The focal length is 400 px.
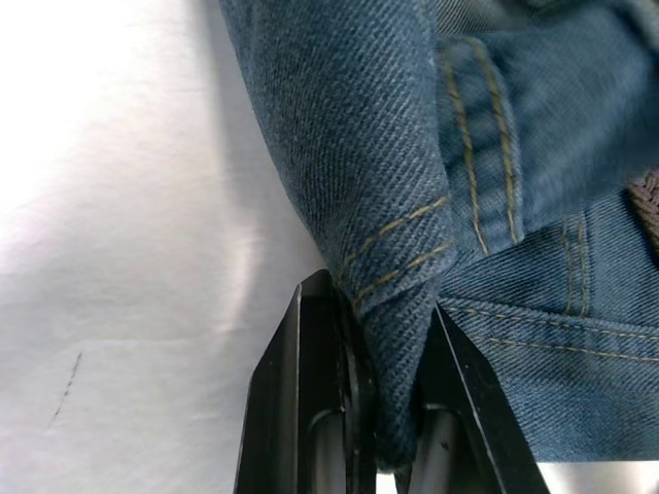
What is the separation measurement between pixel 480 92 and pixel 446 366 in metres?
0.06

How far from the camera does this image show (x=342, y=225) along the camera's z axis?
6.9 centimetres

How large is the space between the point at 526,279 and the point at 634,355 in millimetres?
44

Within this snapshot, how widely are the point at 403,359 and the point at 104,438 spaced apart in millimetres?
68

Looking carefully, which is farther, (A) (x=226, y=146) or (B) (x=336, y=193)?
(A) (x=226, y=146)

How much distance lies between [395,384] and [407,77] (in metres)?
0.05

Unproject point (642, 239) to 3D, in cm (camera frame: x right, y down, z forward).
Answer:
(9.5, -0.1, 12.1)

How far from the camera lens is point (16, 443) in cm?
8.2

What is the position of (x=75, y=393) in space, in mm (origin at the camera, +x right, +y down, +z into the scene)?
(-54, 32, 85)

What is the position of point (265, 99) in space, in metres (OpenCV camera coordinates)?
(-0.013, -0.030, 0.083)

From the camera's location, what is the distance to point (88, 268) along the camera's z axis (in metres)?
0.09

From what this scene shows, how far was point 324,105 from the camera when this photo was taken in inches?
2.77

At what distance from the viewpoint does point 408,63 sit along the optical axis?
0.07 meters

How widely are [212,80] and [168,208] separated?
0.04m

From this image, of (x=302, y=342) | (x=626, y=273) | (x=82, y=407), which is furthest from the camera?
(x=626, y=273)

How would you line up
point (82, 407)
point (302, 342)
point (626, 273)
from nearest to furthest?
point (302, 342) < point (82, 407) < point (626, 273)

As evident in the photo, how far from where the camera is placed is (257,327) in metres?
0.10

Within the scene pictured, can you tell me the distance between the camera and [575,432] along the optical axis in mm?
107

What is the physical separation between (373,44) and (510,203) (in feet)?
0.16

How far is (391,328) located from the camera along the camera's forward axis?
6.2 centimetres

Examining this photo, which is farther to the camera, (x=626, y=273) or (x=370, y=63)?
(x=626, y=273)

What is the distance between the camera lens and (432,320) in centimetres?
6.8

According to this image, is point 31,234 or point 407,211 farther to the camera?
point 31,234
